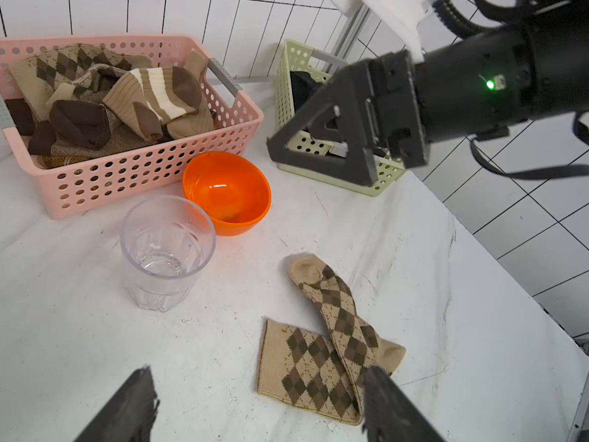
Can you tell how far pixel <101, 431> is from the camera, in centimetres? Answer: 6.6
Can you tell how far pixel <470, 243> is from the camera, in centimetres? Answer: 64.1
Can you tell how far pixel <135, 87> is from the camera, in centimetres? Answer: 34.7
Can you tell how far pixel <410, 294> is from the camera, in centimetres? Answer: 49.7
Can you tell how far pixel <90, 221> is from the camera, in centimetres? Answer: 33.1
